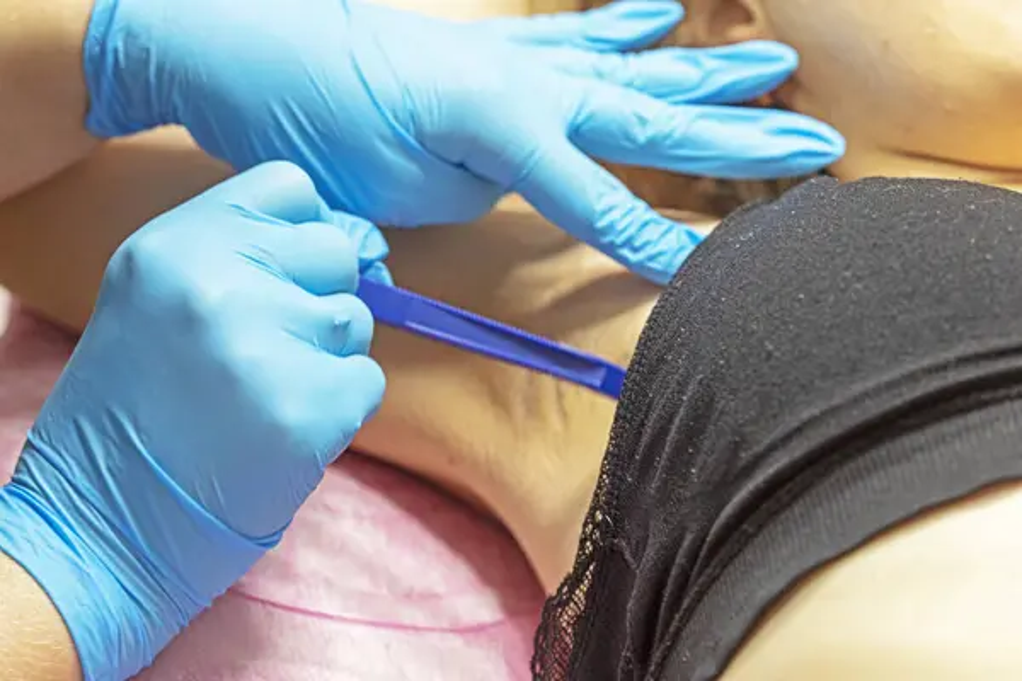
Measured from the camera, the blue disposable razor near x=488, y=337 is 48.0 cm away.
